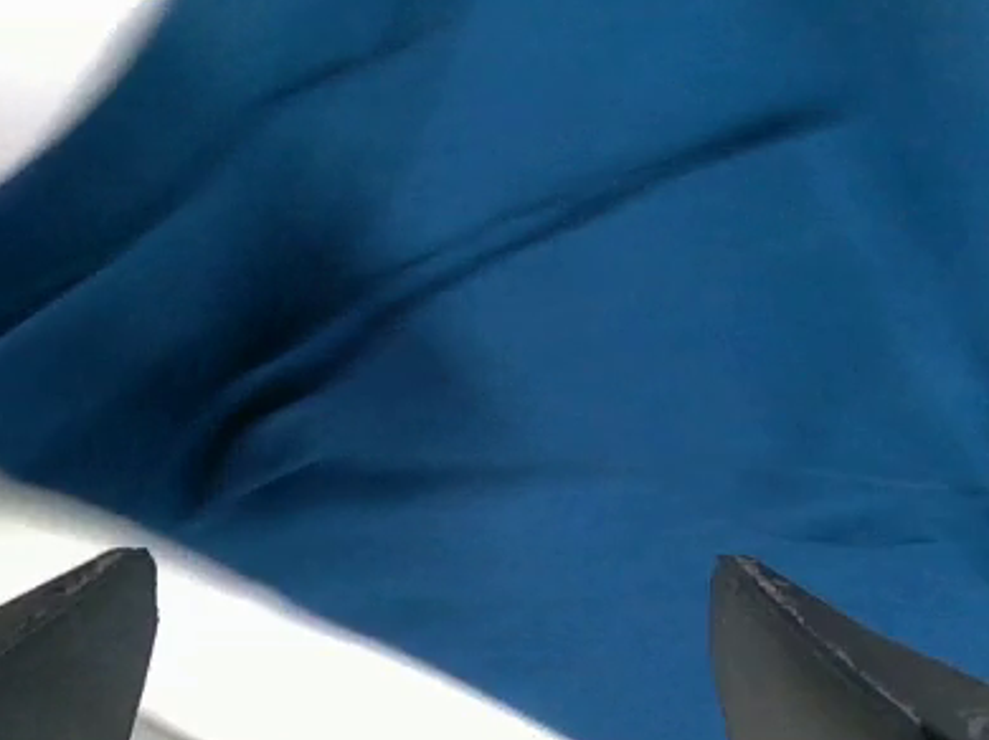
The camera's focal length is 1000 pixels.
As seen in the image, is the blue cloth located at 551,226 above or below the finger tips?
above
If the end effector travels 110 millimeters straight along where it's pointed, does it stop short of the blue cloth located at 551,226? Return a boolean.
false
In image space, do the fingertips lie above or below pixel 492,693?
above
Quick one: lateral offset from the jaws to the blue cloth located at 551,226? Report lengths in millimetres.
right 23
